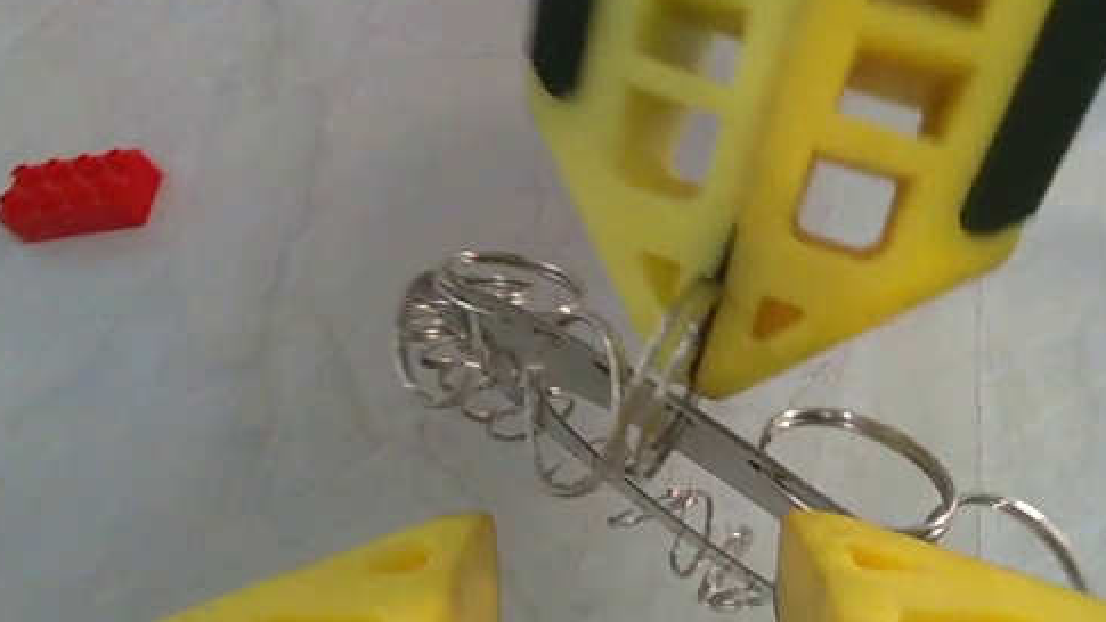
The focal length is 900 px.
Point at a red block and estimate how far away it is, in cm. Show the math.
Pixel: (78, 192)
Edges: (74, 157), (85, 234)
Apparent size = sqrt((85 - 74)**2 + (234 - 157)**2) = 78 px
Physical size ~ 3.6 cm
Distance from the camera = focal length * physical size / apparent size = 900 * 3.6 / 78 = 41.5 cm
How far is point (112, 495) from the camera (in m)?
0.326
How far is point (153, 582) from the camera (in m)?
0.303
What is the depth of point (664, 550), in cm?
27.7
